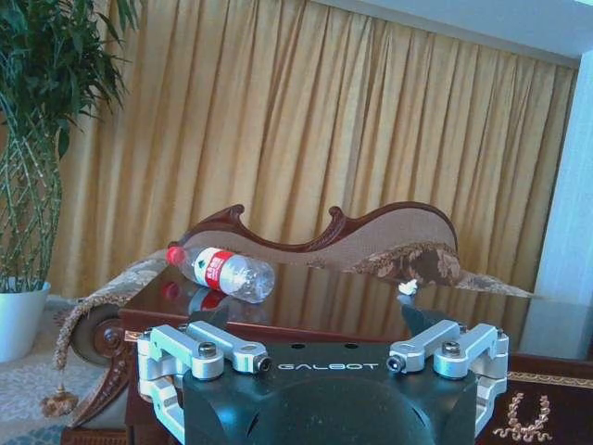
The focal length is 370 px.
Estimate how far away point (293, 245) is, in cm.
213.5
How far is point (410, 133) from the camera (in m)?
2.755
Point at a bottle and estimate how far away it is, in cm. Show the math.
Location: (246, 278)
Opposite edges: (213, 289), (226, 251)
Apparent size = sqrt((226 - 213)^2 + (289 - 251)^2) = 40 px
True size: about 6.1 cm
Depth = focal length * true size / apparent size = 370 * 6.1 / 40 = 56.4 cm
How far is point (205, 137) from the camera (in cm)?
250.5
